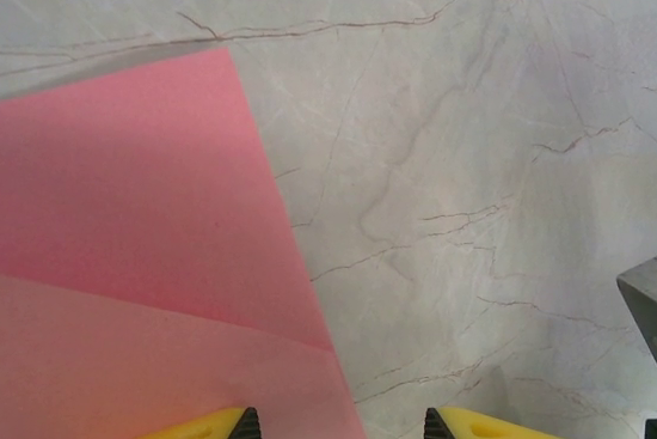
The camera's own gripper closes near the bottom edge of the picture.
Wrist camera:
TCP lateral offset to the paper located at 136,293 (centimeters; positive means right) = -3.5
